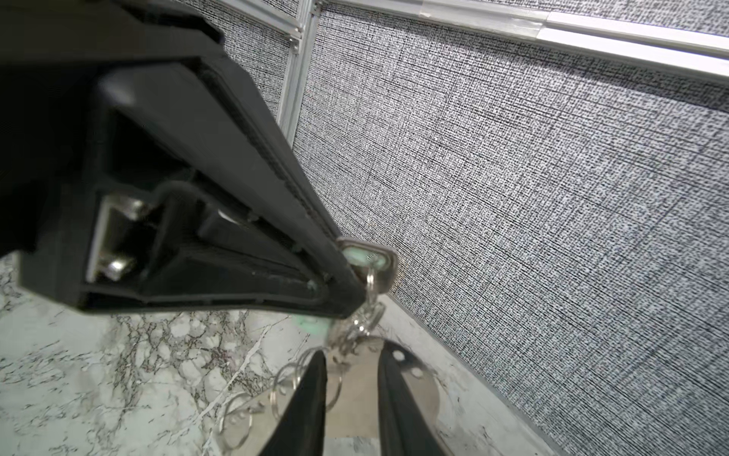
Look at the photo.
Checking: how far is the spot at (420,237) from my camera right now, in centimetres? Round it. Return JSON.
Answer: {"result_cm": 52}
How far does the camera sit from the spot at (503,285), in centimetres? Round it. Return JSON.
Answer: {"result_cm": 43}
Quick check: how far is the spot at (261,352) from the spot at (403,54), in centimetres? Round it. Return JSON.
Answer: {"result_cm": 53}
